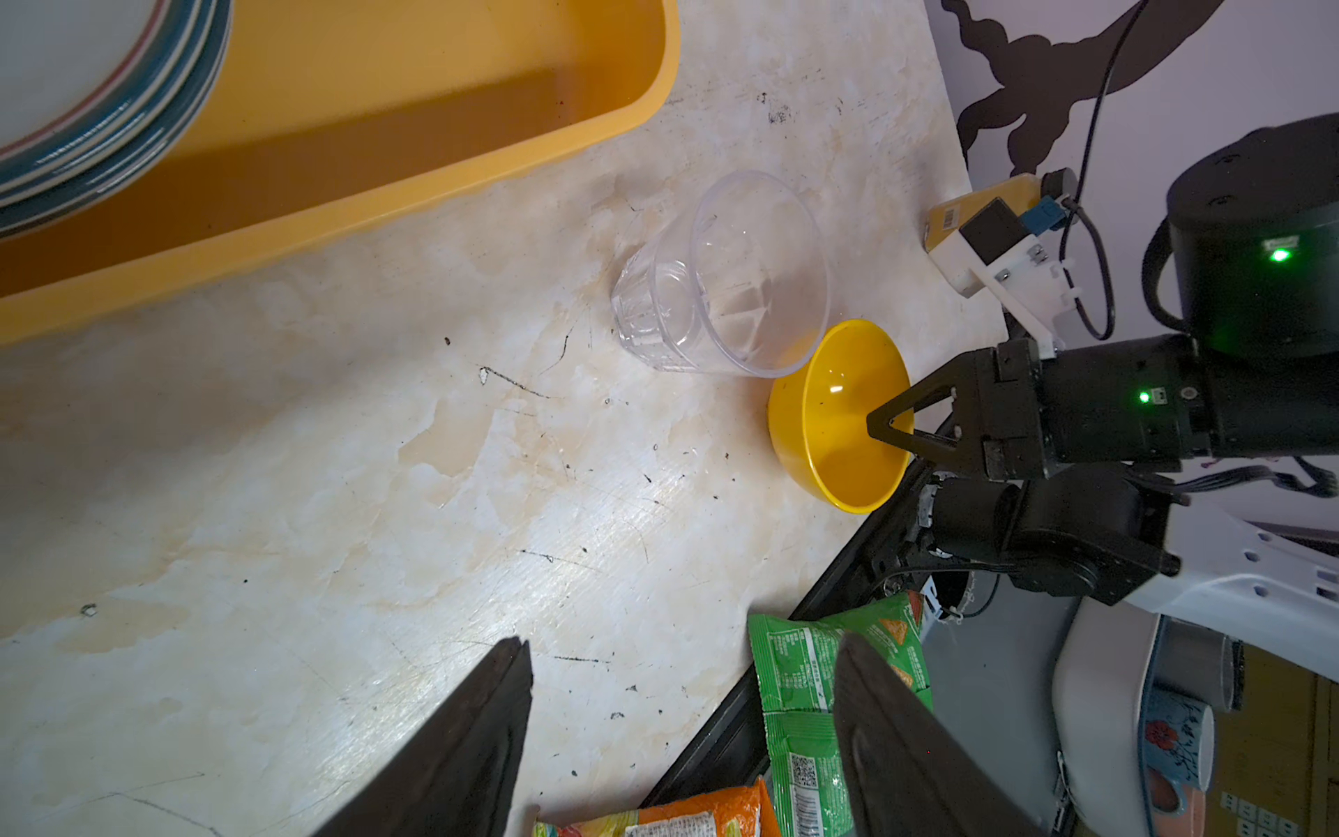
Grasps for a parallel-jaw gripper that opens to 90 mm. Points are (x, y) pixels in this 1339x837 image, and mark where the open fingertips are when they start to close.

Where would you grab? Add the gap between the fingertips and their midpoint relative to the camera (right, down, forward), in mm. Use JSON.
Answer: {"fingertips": [[669, 375], [697, 176]], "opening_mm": 90, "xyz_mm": [4, -53, 215]}

